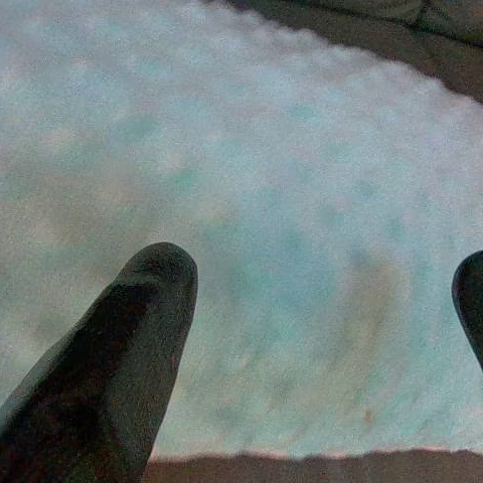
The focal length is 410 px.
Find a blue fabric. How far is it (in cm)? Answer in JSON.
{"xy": [277, 181], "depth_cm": 13.1}
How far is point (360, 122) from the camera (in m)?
0.162
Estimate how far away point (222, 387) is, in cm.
11.9
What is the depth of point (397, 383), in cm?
14.5
